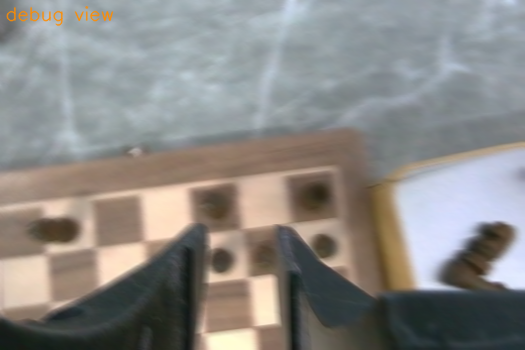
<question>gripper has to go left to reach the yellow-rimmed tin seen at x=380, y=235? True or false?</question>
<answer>False</answer>
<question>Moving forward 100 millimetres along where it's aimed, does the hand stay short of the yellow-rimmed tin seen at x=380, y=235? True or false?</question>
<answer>False</answer>
